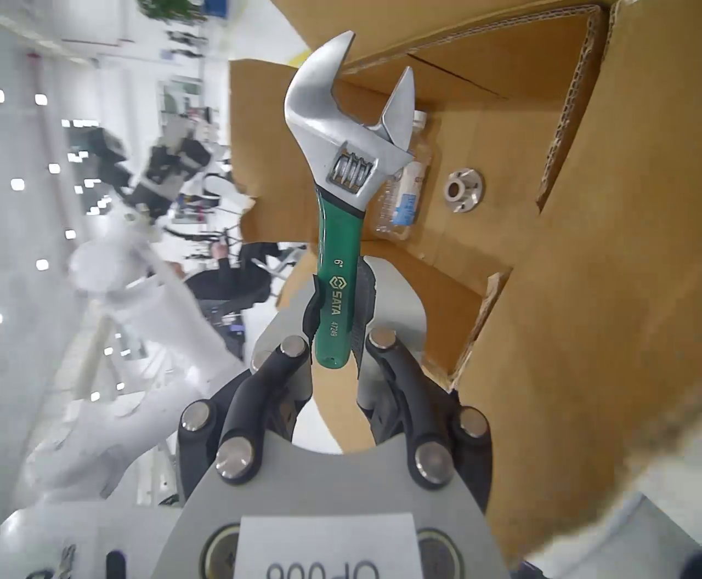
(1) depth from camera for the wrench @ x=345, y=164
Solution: About 100 millimetres.
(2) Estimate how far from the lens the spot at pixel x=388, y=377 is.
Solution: About 79 millimetres.
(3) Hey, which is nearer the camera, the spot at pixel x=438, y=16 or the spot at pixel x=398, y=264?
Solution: The spot at pixel x=438, y=16.
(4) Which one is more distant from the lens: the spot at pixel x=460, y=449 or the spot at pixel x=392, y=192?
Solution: The spot at pixel x=392, y=192.
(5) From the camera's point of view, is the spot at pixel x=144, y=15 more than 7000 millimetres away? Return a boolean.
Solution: False
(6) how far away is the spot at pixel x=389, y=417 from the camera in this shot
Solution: About 78 millimetres.
